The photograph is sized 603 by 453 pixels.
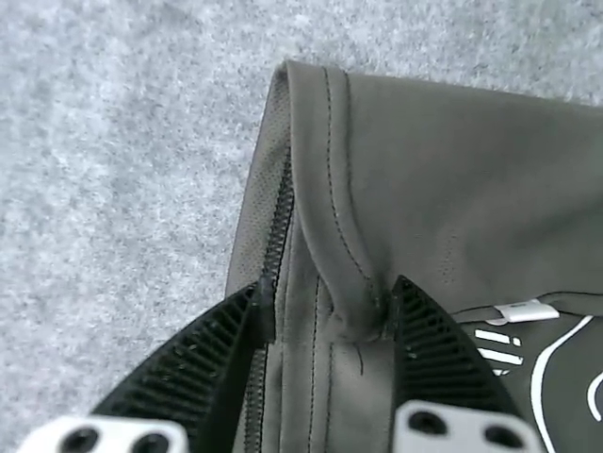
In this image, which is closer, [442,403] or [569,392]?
[442,403]

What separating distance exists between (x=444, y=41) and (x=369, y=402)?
12.2cm

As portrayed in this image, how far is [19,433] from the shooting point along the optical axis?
153 millimetres

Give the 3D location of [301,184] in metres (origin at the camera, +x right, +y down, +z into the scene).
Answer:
(0.003, -0.011, 0.129)

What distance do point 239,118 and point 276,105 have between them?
15 millimetres

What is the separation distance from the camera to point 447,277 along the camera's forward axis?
141 millimetres

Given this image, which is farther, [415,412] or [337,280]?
[337,280]

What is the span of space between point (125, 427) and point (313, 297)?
0.077m

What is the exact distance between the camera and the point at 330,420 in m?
0.145

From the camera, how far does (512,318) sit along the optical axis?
0.469 feet

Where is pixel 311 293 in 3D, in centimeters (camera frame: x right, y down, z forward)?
(0.7, 2.4, 14.1)

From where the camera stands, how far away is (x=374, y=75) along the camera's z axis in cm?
13.4

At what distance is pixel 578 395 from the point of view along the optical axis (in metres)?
0.146

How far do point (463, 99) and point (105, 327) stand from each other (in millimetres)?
139

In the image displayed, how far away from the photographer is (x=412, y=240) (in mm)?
139

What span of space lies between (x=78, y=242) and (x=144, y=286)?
0.086 ft

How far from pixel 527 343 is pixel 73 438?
0.136m

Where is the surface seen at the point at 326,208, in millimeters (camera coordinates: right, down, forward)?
(11, -4, 131)

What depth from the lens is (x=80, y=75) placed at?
140 millimetres

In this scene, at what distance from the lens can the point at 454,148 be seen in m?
0.134

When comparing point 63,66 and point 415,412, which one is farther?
point 63,66
